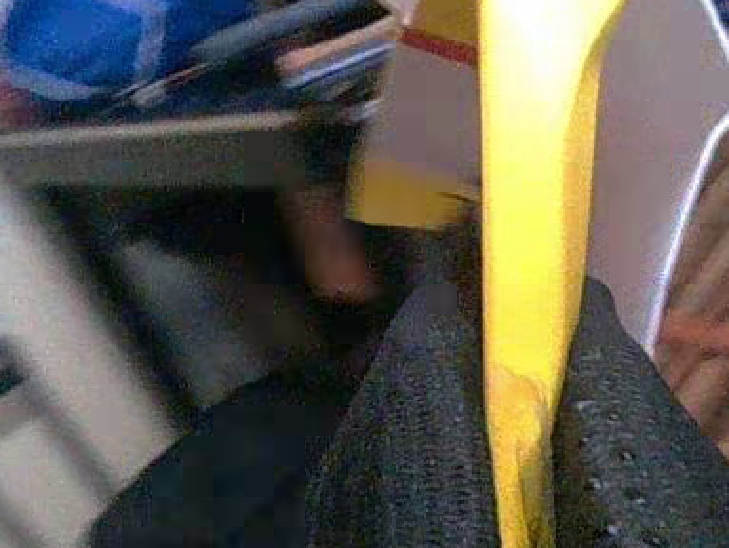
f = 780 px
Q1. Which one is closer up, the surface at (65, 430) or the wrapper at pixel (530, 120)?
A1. The wrapper at pixel (530, 120).

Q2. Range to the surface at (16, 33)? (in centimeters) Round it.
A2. 79 cm.

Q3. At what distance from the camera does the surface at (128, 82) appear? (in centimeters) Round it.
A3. 78 cm.

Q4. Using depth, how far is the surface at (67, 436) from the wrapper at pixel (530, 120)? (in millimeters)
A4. 1095 mm.

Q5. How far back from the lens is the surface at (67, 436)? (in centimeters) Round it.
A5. 107 cm.

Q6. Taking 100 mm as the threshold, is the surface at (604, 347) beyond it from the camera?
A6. No.

